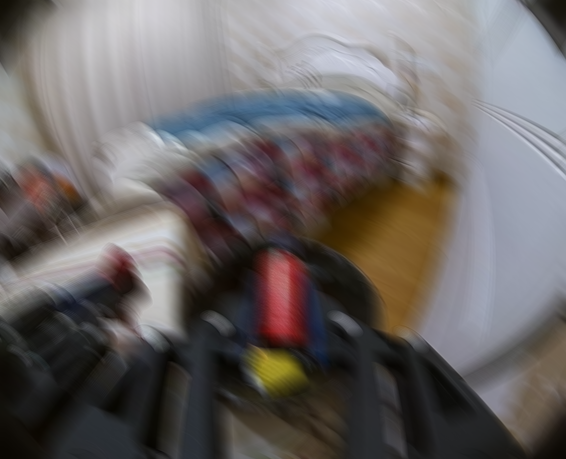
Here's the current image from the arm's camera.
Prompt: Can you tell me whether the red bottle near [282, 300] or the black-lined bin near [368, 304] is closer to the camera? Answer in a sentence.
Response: The red bottle is closer to the camera.

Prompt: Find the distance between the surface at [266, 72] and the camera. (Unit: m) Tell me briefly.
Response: Roughly 2.121 metres.

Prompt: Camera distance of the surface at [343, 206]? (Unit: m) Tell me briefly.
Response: Roughly 1.391 metres from the viewpoint.

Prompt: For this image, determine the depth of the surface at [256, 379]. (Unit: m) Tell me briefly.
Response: Roughly 0.262 metres from the viewpoint.

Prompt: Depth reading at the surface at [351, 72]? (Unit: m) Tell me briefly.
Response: Approximately 1.539 metres.

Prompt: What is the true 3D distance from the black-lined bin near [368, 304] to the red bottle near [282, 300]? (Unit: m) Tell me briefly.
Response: Around 0.215 metres.

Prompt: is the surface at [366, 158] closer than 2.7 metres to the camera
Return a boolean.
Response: True

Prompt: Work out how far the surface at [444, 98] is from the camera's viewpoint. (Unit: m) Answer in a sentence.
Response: Its depth is about 1.156 metres.

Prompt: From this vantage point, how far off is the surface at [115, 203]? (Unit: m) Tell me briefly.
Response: Depth: 0.339 metres.

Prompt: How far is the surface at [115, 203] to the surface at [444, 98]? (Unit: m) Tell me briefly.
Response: Roughly 2.083 metres.

